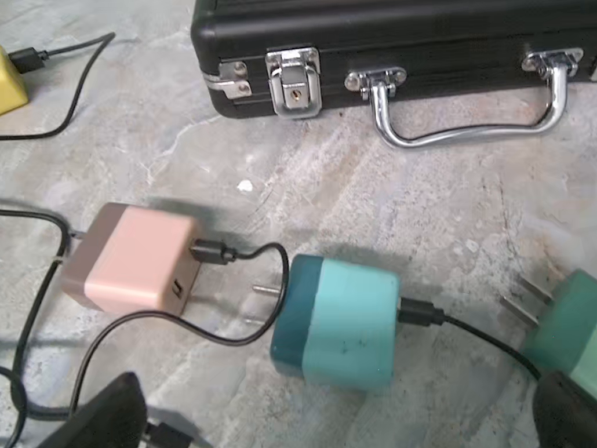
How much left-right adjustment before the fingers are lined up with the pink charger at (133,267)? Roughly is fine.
left: 8 centimeters

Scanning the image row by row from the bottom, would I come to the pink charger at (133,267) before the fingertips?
no

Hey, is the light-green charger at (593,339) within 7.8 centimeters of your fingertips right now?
no

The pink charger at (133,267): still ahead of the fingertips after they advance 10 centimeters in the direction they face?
no

